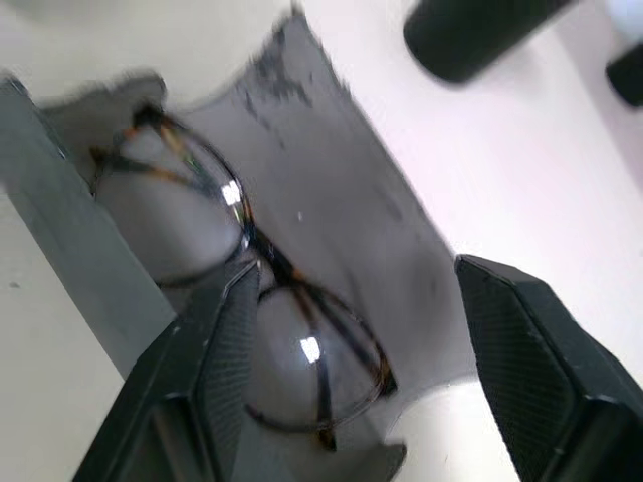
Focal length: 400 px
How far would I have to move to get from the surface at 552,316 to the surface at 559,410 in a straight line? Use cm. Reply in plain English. Straight line: 1.5 cm.
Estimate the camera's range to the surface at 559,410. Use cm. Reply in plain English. Estimated at 6.0 cm.
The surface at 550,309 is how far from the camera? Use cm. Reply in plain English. The depth is 6.9 cm.
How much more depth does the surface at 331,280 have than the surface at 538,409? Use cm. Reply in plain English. My estimate is 10.8 cm.
